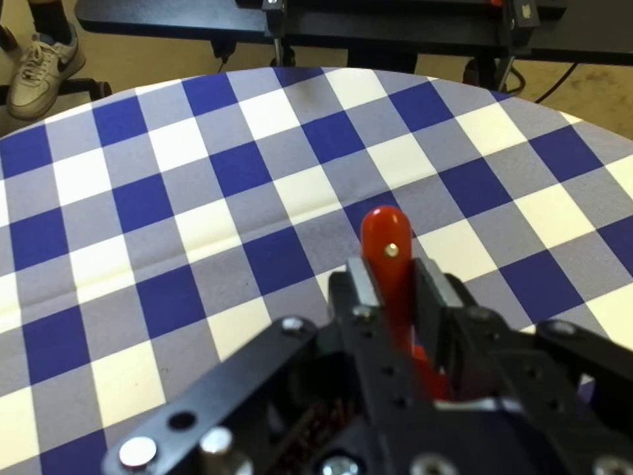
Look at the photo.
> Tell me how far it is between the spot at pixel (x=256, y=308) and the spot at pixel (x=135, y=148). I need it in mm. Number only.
176
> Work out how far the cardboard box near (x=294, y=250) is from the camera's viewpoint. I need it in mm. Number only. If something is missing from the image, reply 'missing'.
missing
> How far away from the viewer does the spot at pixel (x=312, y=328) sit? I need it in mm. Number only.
118
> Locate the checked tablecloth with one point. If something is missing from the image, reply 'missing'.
(x=195, y=198)
